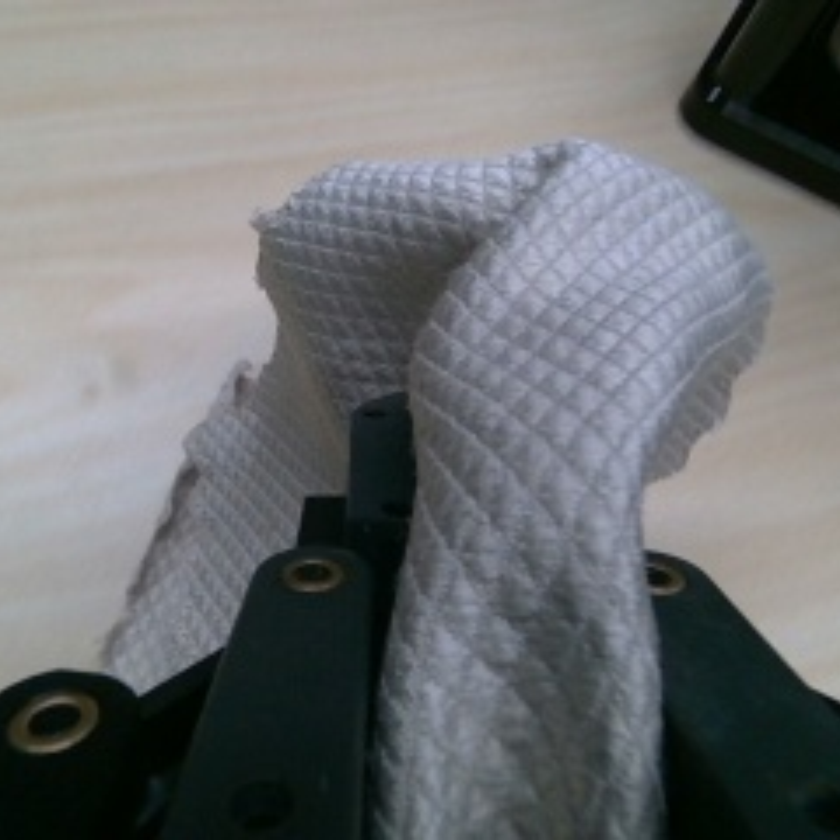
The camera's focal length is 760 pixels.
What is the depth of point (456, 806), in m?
0.06
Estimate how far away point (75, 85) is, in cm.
20.7
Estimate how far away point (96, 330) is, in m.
0.18
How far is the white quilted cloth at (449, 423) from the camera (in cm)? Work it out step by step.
Actual span ≈ 6.7 cm
Endpoints: (374, 786), (505, 159)
Span in the image = √((505 - 374)² + (786 - 159)²) = 641 px
Distance from the camera = focal length × actual span / span in the image = 760 × 6.7 / 641 = 7.9 cm
